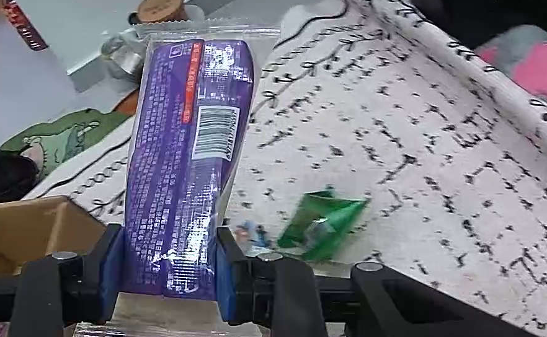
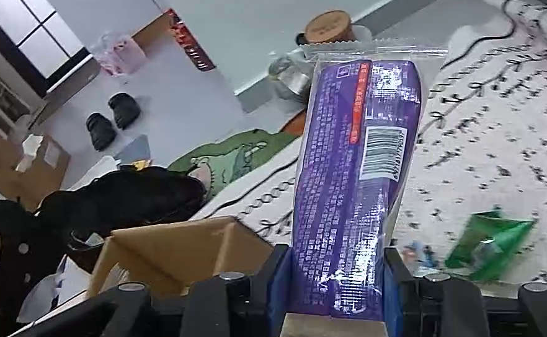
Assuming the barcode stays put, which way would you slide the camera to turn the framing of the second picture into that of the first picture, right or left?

Right

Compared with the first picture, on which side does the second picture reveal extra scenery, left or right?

Left

